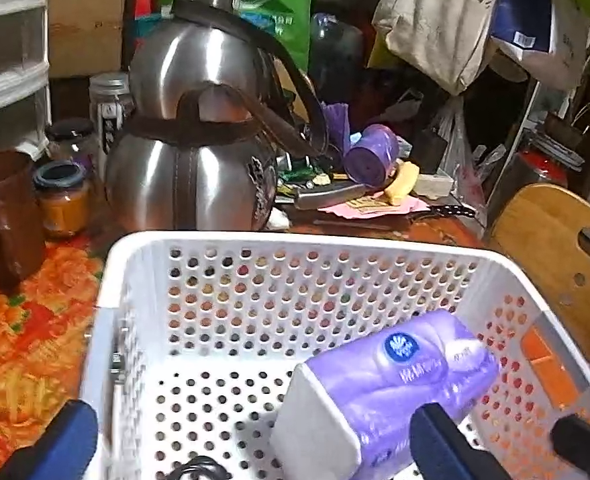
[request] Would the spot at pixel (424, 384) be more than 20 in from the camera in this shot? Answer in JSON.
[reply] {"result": false}
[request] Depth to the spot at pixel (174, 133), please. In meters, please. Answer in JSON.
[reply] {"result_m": 0.318}
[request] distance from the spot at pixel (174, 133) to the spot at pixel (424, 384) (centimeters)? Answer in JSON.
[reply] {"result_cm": 25.9}
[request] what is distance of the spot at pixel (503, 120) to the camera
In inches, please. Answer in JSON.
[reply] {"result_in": 34.2}
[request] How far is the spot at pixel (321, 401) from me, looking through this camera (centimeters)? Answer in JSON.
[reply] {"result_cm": 19.2}
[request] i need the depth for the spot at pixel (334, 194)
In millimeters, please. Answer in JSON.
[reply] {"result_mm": 521}
